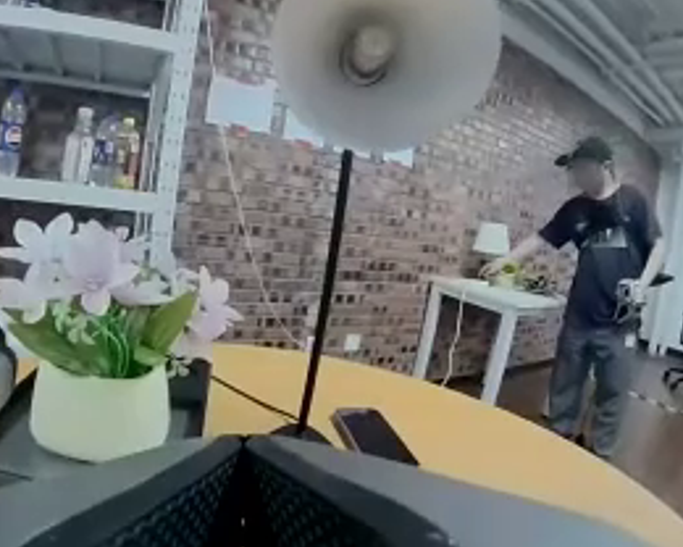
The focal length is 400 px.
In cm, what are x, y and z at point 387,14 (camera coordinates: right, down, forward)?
(3.7, -17.1, 23.8)

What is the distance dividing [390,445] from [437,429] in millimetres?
126

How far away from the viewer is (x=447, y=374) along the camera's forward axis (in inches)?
100.94

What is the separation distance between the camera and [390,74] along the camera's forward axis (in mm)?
281

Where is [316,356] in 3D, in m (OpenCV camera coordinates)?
(-0.027, 0.095, 0.451)

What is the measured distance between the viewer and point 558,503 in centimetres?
44.8

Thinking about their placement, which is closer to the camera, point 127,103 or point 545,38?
point 127,103

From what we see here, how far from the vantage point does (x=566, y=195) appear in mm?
3028

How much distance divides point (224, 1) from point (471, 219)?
1.818 meters

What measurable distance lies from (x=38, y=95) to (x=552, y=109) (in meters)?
3.221

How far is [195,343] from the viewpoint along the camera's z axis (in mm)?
348

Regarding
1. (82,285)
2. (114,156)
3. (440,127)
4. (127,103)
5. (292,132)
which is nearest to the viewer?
(82,285)

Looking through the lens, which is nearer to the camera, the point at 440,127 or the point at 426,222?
the point at 440,127

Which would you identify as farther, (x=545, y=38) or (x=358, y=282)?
(x=545, y=38)

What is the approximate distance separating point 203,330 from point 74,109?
1358 mm

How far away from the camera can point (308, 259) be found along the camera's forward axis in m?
1.861

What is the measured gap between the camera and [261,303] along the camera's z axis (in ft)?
5.826

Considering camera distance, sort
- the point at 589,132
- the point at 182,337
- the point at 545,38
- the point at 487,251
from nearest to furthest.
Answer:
the point at 182,337 < the point at 487,251 < the point at 545,38 < the point at 589,132

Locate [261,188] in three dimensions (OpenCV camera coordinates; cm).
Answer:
(-34.0, -37.1, 165.9)

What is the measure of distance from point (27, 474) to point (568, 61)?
3.778 metres

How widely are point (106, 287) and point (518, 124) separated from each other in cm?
286.0

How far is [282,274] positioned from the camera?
5.917ft

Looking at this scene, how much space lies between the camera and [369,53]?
25.9 centimetres
